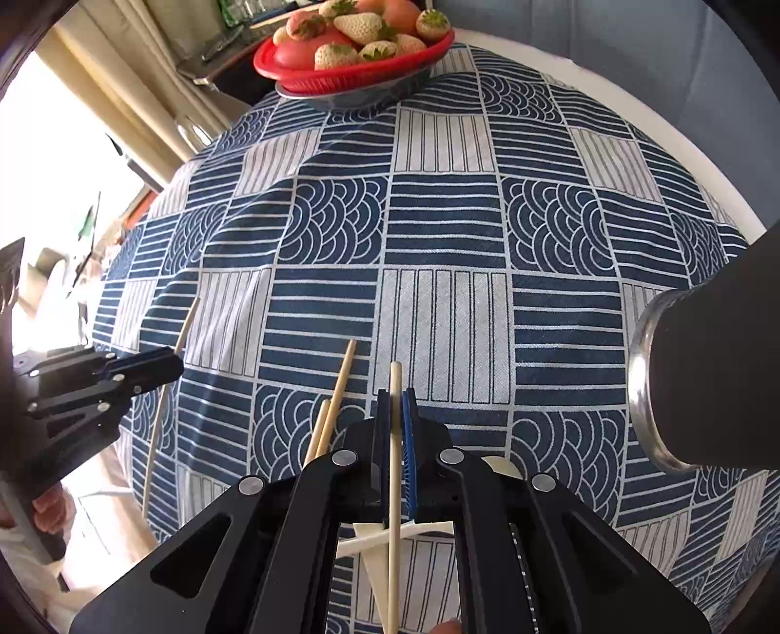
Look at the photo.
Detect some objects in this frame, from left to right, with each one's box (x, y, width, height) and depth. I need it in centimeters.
1. red plastic basket: [254, 30, 200, 65], 16.0 cm
2. gray metal bowl: [275, 65, 157, 46], 19.4 cm

